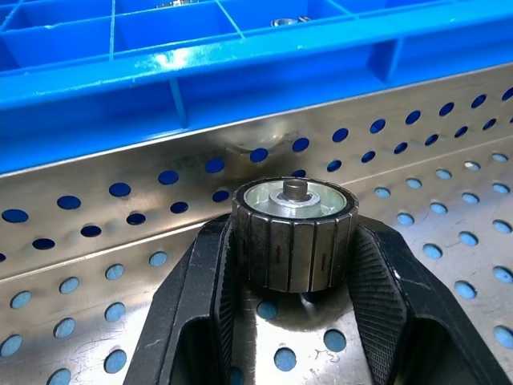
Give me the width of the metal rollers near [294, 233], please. 30 millimeters
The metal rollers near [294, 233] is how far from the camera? 76 millimeters
